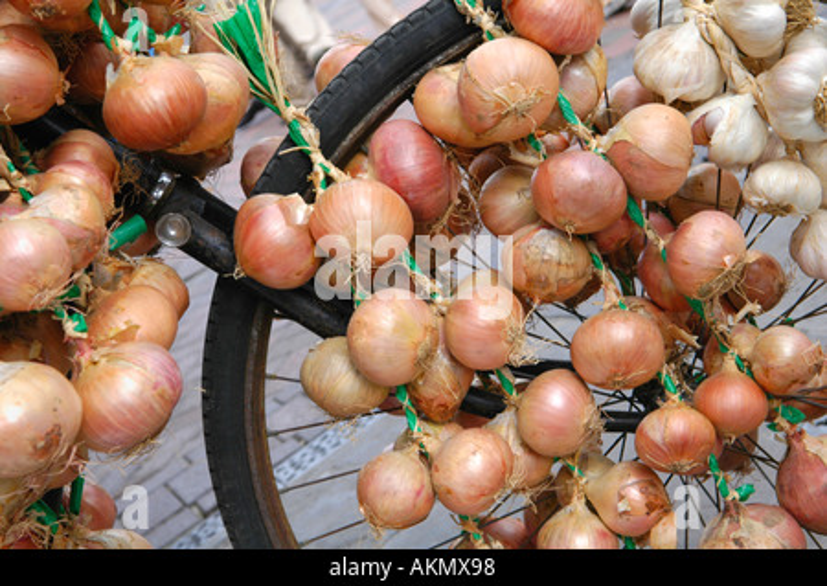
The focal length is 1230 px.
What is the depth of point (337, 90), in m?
0.83
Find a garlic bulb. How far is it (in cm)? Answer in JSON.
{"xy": [679, 63], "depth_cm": 83.1}
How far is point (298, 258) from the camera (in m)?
0.79
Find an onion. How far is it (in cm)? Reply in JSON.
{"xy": [125, 394], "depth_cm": 69.6}
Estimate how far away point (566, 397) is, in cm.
80.2
